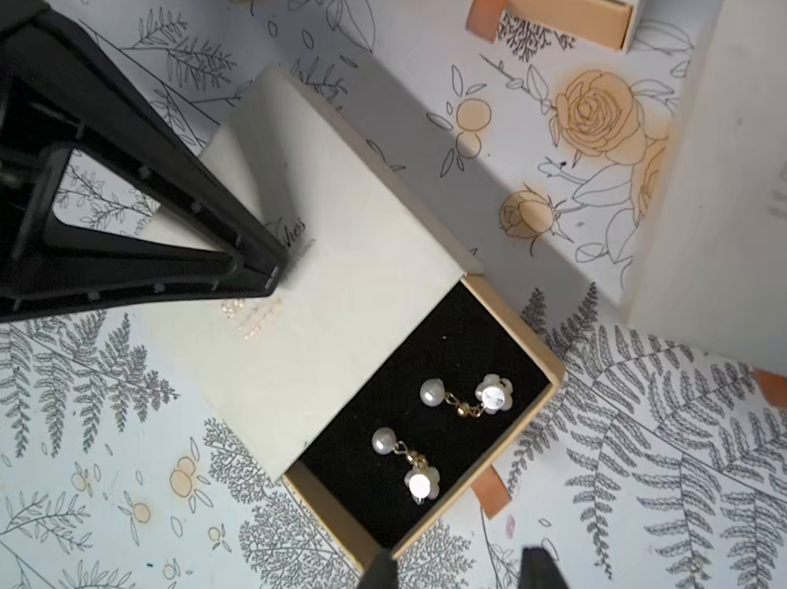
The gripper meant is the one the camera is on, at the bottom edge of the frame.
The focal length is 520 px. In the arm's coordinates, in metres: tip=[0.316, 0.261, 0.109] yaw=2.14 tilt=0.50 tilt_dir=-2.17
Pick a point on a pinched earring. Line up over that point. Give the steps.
Pinched earring: pixel (423, 481)
Spot straight below the gripper: (503, 453)
Gap right in the picture ~ -0.026 m
Gap up in the picture ~ -0.011 m
Picture right, in the arm's axes = (cos(yaw), sin(yaw)) = (cos(2.14), sin(2.14)) = (-0.539, 0.842)
Picture up, in the arm's axes = (-sin(yaw), cos(yaw)) = (-0.842, -0.539)
Move = gap right * picture right + gap up * picture up = -0.026 * (-0.539, 0.842) + (-0.011) * (-0.842, -0.539) = (0.023, -0.016) m
Goal = tip + move = (0.316, 0.261) + (0.023, -0.016) = (0.339, 0.245) m
Distance to move = sqrt(0.023**2 + (-0.016)**2) = 0.028 m
Lined up before moving (within 0.02 m)? 0.028 >= 0.02, so no
